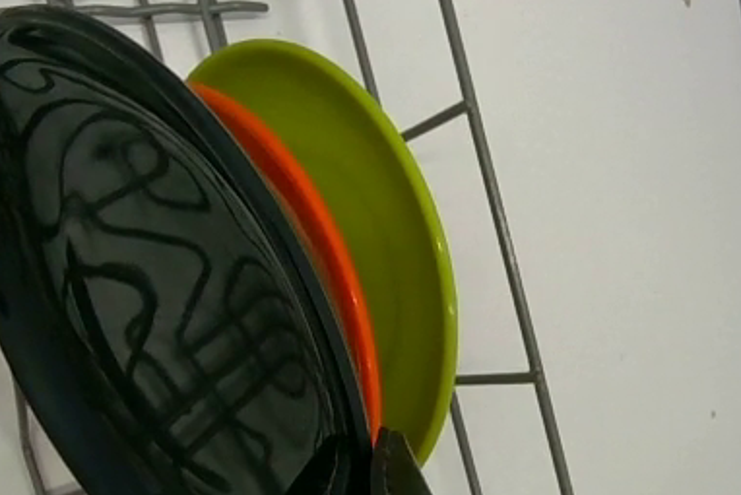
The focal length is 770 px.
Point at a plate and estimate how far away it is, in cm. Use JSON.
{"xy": [336, 131], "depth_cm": 20.7}
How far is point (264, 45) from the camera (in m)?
0.215
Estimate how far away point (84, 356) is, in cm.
20.0
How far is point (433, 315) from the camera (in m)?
0.197
